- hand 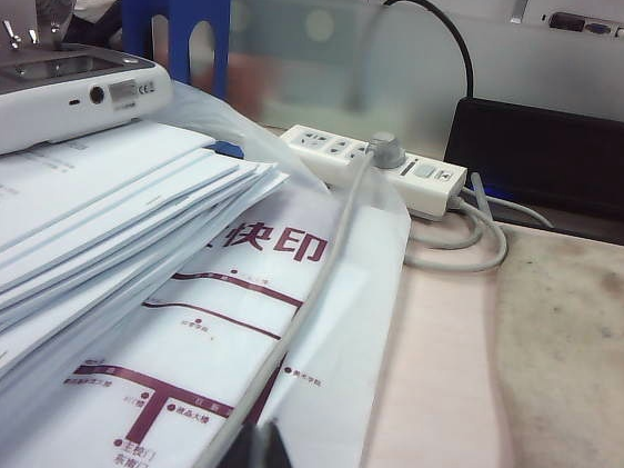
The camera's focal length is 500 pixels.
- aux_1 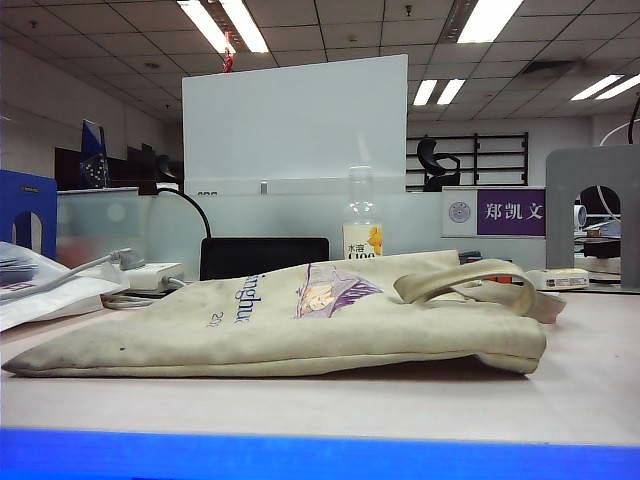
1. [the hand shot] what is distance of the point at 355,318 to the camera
roughly 33.0 cm
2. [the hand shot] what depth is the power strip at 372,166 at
roughly 49.3 cm
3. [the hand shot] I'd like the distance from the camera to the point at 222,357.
roughly 28.5 cm
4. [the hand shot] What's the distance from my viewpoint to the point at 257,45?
roughly 64.5 cm
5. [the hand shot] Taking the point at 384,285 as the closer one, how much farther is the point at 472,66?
roughly 21.3 cm
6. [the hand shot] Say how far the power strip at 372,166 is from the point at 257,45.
roughly 26.6 cm
